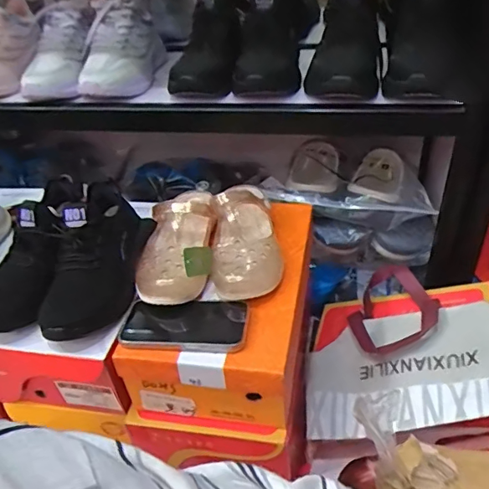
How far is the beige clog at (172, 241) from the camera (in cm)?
62.2
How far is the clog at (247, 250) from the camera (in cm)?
63.8
